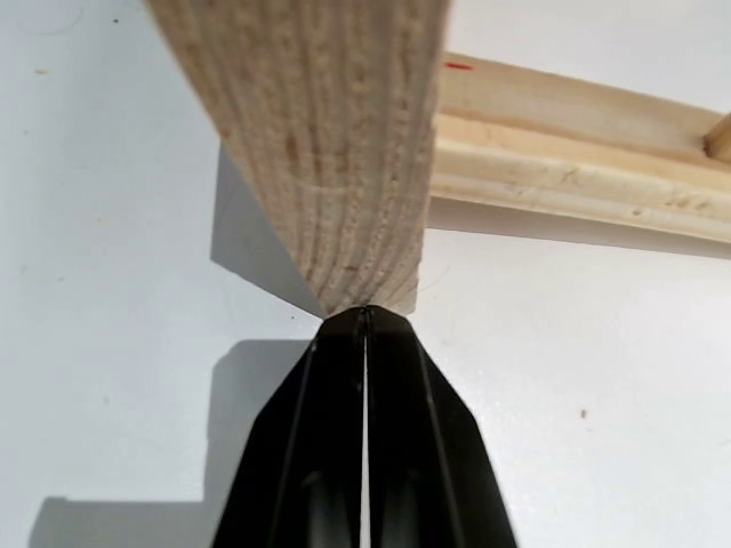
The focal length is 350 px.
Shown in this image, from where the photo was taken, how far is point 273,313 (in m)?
0.11

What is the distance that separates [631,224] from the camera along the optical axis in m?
0.12

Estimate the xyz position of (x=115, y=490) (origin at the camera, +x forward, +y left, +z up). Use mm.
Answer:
(94, 68, -53)

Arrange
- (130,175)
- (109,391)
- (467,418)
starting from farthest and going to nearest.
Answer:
(130,175)
(109,391)
(467,418)

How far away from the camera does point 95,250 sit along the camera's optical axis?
0.376ft

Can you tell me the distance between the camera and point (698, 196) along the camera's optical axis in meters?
0.11

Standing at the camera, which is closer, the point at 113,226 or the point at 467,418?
the point at 467,418

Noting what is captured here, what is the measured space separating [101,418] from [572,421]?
0.14m

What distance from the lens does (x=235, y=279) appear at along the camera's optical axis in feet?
0.38

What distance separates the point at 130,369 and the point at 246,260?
0.05m

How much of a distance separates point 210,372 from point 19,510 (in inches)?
2.34

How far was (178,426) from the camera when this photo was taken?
9.9 cm

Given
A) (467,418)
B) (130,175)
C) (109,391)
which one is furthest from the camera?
(130,175)

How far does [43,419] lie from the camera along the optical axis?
9.7 cm

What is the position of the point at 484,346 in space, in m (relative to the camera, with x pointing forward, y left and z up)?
(0.115, -0.040, -0.017)

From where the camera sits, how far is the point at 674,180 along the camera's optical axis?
10.5 cm

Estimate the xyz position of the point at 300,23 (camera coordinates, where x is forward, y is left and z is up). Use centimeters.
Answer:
(4.0, 0.7, 3.1)

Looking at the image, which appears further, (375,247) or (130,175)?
(130,175)

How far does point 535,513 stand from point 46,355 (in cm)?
15.1

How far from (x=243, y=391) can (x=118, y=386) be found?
0.118 ft

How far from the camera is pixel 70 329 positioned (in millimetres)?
105

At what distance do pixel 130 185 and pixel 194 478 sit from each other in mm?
101
